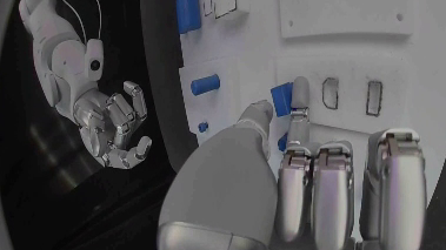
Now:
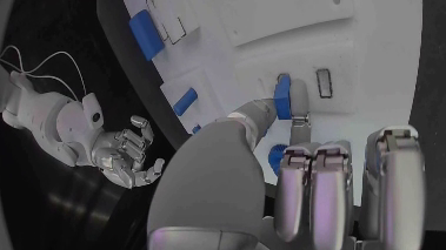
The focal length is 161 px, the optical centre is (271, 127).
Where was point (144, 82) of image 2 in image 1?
[160, 64]
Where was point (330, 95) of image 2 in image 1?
[376, 113]
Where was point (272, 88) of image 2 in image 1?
[314, 93]
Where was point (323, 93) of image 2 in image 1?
[369, 109]
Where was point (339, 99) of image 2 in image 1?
[386, 119]
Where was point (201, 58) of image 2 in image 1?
[239, 46]
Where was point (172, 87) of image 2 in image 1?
[193, 70]
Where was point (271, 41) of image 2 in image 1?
[325, 44]
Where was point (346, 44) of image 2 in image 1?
[401, 60]
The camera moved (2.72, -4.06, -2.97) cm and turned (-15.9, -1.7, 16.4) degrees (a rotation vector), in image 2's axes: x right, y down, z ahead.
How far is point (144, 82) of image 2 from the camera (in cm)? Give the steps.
Match in image 1: (160, 64)
Lens distortion: too large to triangulate
Depth by eye ≈ 34.6 cm
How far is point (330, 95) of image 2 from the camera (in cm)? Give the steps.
Match in image 1: (376, 113)
Lens distortion: too large to triangulate
Depth by eye ≈ 12.9 cm
